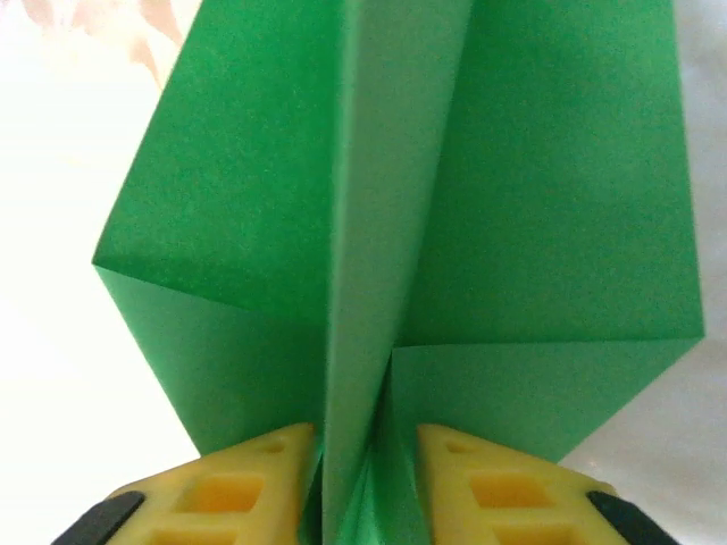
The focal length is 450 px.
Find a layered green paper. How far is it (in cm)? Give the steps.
Location: (445, 184)
Edge pixels: (100, 272), (696, 272)
Span in the image = 696 − 100 = 596 px
True span ≈ 10.6 cm
Distance from the camera = focal length × true span / span in the image = 450 × 10.6 / 596 = 8.0 cm
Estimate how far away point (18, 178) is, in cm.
12.6
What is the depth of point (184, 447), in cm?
12.9
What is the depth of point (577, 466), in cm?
9.4
